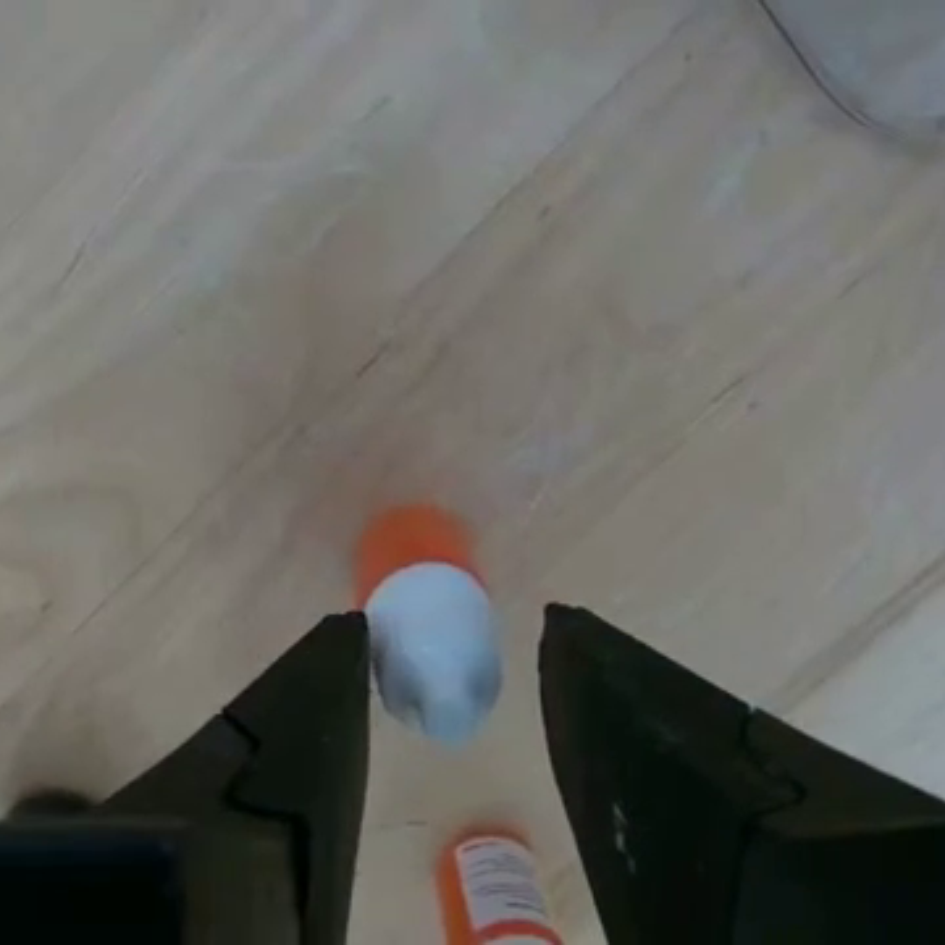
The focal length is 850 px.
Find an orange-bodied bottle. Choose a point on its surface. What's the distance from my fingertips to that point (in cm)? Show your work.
Where the fingertips would meet: at (448, 629), depth ~ 11.0 cm
Orange-bodied bottle: at (494, 901), depth ~ 14.0 cm
Ahead = object depth - fingertip depth = 14.0 - 11.0 = 3.0 cm
Right of the fingertips ~ 1.1 cm
Down from the fingertips ~ 5.1 cm
Straight-line distance = sqrt(ahead**2 + right**2 + down**2) = sqrt(3.0**2 + 1.1**2 + 5.1**2) = 6.0 cm
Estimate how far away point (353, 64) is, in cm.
11.9
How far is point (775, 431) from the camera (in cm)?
13.7
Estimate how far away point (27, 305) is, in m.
0.125
